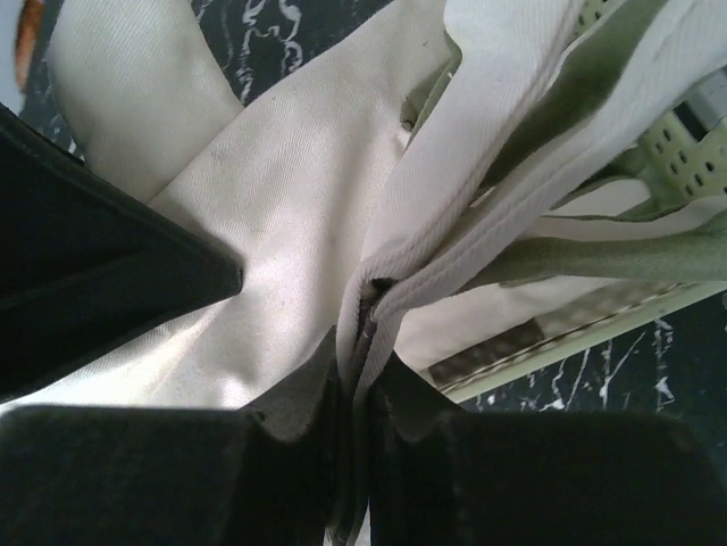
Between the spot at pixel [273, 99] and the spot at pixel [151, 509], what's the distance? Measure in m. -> roughly 0.13 metres
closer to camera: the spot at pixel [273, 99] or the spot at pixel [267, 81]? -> the spot at pixel [273, 99]
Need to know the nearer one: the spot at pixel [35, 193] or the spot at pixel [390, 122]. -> the spot at pixel [35, 193]
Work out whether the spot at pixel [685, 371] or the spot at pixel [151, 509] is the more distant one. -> the spot at pixel [685, 371]
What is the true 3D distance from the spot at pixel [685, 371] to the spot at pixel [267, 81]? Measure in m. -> roughly 0.38 metres
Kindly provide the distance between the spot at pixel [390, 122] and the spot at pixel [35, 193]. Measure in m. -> roughly 0.10 metres
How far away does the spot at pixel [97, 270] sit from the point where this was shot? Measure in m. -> roughly 0.12 metres
